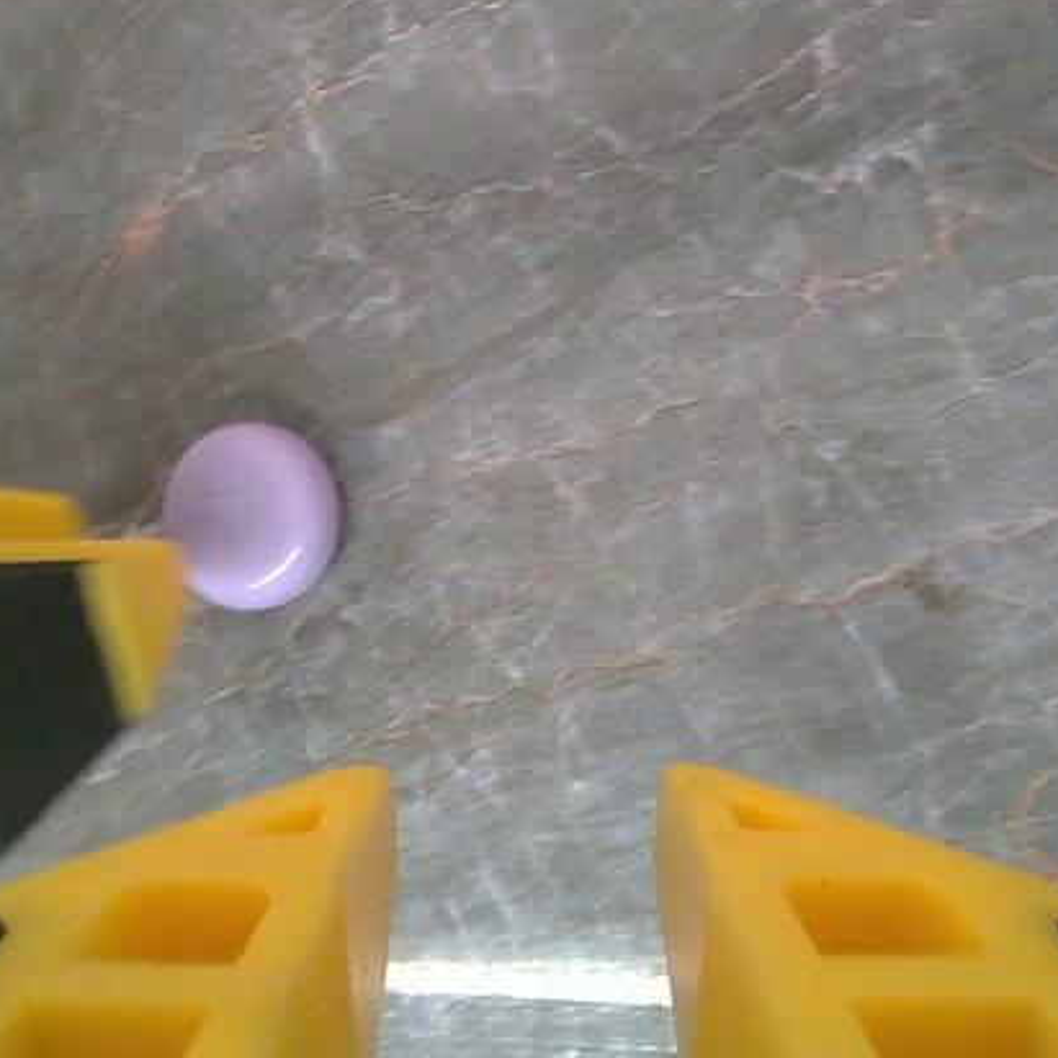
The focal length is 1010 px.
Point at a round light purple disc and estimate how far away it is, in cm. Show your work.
Location: (250, 503)
Opposite edges: (250, 423), (250, 608)
Apparent span = 608 - 423 = 185 px
True span: about 4.8 cm
Depth = focal length * true span / apparent span = 1010 * 4.8 / 185 = 26.2 cm
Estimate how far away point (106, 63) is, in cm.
30.3
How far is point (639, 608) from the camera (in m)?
0.25
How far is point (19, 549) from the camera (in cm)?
19.5
